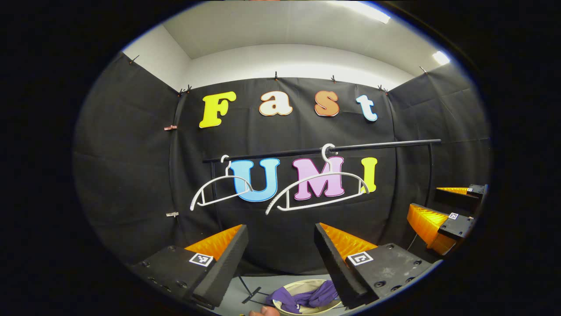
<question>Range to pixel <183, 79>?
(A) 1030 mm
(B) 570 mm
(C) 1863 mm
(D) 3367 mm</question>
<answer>(A) 1030 mm</answer>
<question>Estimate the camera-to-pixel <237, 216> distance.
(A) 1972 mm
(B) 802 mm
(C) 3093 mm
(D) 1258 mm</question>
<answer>(B) 802 mm</answer>
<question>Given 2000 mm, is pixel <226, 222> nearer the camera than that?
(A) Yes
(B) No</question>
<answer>(A) Yes</answer>
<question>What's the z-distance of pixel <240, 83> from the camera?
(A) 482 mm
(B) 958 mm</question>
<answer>(B) 958 mm</answer>
